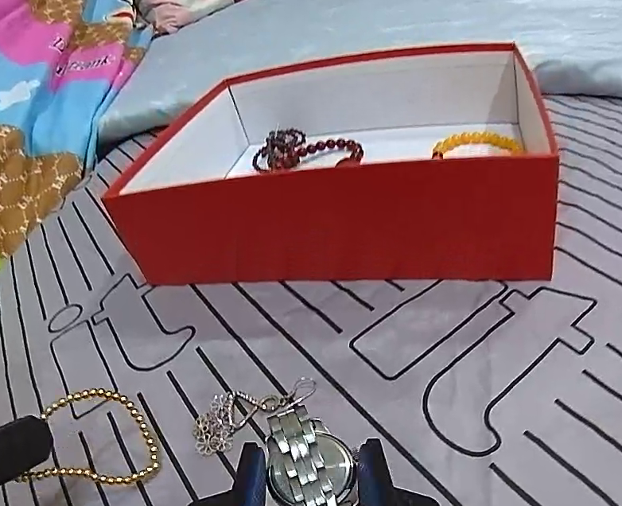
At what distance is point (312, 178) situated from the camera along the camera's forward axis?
0.21 meters

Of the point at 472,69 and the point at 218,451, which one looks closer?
the point at 218,451

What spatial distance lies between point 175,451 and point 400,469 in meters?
0.10

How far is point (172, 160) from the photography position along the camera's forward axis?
1.041ft

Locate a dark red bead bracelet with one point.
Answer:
(306, 151)

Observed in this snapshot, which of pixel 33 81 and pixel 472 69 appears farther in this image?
pixel 33 81

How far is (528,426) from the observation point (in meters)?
0.16

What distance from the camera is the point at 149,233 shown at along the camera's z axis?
0.848 feet

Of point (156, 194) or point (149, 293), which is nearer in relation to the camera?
point (156, 194)

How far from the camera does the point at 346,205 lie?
21.5 cm

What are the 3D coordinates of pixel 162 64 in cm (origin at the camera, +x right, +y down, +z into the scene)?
(-20.6, -27.3, 64.4)

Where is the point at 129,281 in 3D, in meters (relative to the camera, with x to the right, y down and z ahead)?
(-0.117, 0.015, 0.302)

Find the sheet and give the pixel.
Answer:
[103,440]

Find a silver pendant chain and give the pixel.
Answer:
(223, 424)

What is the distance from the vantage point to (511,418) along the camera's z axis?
0.540 ft

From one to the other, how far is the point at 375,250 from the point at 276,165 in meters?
0.16

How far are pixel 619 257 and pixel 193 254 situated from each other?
22.1 centimetres

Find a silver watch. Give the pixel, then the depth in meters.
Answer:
(314, 480), 0.108 meters

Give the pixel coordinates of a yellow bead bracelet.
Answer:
(477, 145)

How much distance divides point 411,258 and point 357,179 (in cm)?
4.8

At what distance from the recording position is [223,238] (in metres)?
0.25

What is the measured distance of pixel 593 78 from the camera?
0.34m
